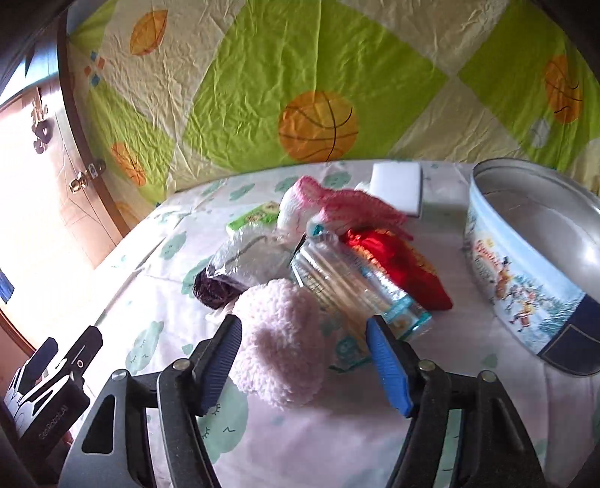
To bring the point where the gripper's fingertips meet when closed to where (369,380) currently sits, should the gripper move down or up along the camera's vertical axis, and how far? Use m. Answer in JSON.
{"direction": "down", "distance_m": 0.041}

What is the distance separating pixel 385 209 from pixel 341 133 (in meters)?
0.261

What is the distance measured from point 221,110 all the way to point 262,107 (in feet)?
0.293

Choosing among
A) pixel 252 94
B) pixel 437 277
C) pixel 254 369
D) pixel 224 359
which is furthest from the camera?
pixel 252 94

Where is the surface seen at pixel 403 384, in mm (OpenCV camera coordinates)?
(35, 43, 65)

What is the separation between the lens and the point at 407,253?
5.16 inches

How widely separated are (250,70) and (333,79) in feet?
0.483

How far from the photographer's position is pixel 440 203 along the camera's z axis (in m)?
0.256

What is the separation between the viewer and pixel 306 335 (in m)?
0.111

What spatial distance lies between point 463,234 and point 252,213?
247 mm

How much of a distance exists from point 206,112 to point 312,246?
40.0 centimetres

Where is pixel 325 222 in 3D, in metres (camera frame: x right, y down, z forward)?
(0.018, -0.029, 0.183)

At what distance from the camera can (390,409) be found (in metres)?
0.110

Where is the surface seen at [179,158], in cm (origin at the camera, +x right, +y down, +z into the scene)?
(-30.0, -24.4, 46.4)

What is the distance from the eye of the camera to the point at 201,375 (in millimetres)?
68

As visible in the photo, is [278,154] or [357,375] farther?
[278,154]

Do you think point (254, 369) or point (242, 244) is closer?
point (254, 369)

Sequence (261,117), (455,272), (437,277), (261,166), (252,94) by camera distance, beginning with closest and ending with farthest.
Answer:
(437,277)
(455,272)
(252,94)
(261,117)
(261,166)

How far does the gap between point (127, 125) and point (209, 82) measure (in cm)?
30.1

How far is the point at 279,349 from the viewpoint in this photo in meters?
0.107

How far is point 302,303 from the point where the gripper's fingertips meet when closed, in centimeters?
1.9

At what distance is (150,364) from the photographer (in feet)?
0.547

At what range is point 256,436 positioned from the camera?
0.112 metres

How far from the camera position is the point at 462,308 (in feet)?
0.477

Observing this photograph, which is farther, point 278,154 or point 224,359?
point 278,154

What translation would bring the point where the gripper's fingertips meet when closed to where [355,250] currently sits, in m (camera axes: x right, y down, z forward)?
(0.038, -0.042, 0.040)

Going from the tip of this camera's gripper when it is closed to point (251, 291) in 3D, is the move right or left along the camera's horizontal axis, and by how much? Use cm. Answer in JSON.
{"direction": "left", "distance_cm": 3.5}
